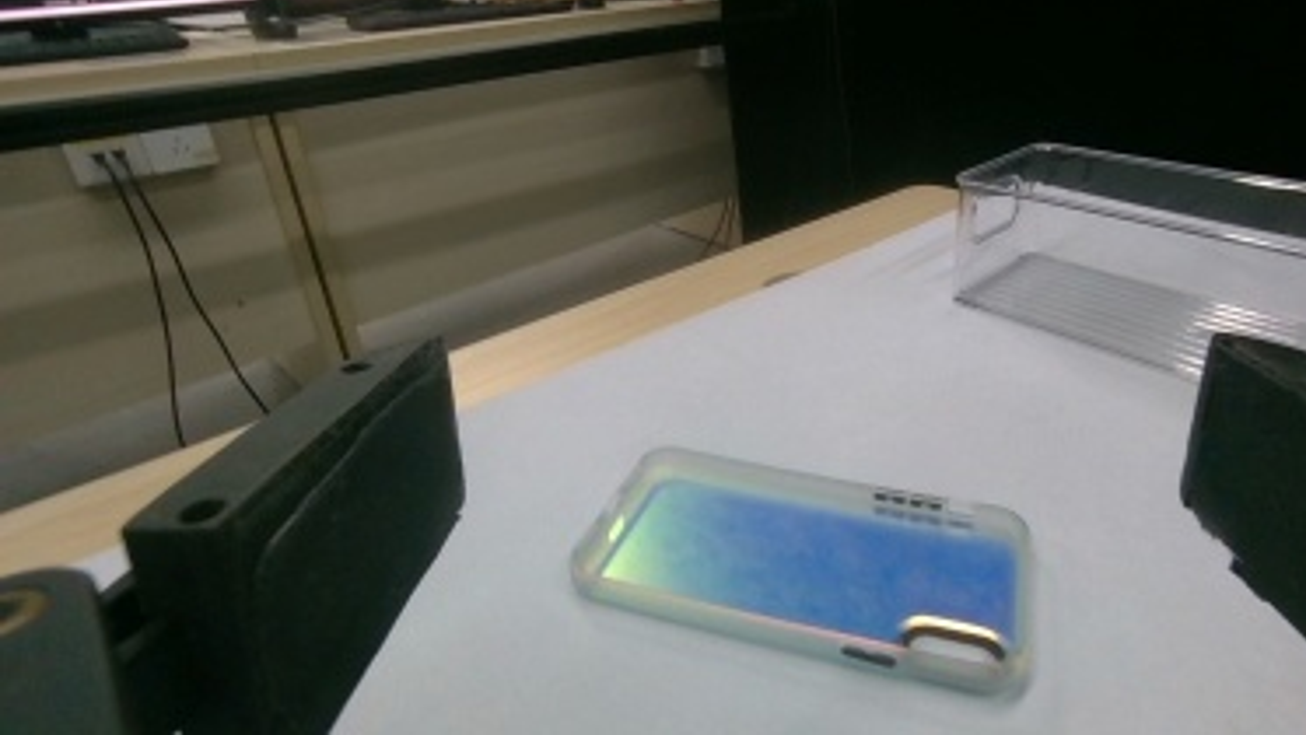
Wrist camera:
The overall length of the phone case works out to 0.151 m.
